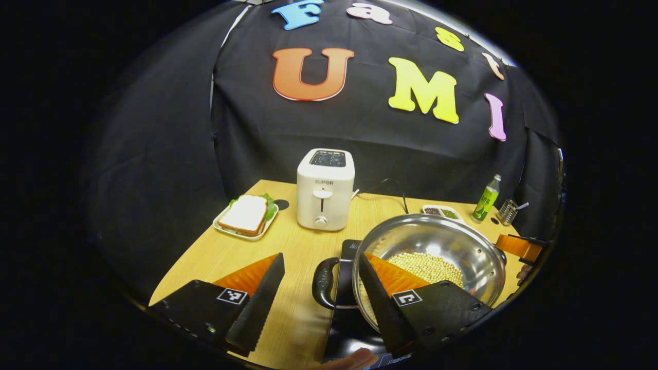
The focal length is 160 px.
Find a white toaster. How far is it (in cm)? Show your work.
Pixel: (325, 170)
Edges: (297, 187), (352, 191)
Apparent size = sqrt((352 - 297)^2 + (191 - 187)^2) = 55 px
True size: about 10.8 cm
Depth = focal length * true size / apparent size = 160 * 10.8 / 55 = 31.4 cm
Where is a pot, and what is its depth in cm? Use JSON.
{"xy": [412, 233], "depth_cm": 23.1}
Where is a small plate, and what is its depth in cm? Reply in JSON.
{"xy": [227, 232], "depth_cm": 27.7}
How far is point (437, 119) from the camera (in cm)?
51.0
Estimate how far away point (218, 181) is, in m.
0.564
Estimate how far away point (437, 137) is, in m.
0.535
